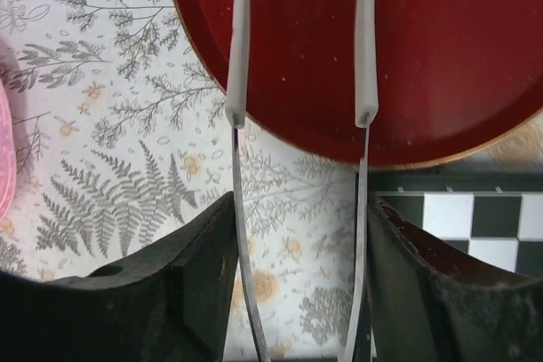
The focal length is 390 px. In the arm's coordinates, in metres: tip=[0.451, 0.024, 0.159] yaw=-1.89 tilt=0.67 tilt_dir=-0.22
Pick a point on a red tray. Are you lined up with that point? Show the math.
Red tray: pixel (499, 4)
Spot straight below the gripper: (316, 140)
Offset right in the picture ≈ 0.126 m
Offset up in the picture ≈ 0.095 m
Picture right, in the arm's axes = (cos(yaw), sin(yaw)) = (cos(-1.89), sin(-1.89)) = (-0.314, -0.949)
Picture up, in the arm's axes = (-sin(yaw), cos(yaw)) = (0.949, -0.314)
Move = offset right * picture right + offset up * picture up = 0.126 * (-0.314, -0.949) + 0.095 * (0.949, -0.314) = (0.051, -0.149) m
Target = tip + move = (0.451, 0.024) + (0.051, -0.149) = (0.502, -0.125) m
Distance to move = sqrt(0.051^2 + (-0.149)^2) = 0.157 m
Lined up (within 0.02 m)? 0.157 >= 0.02, so no
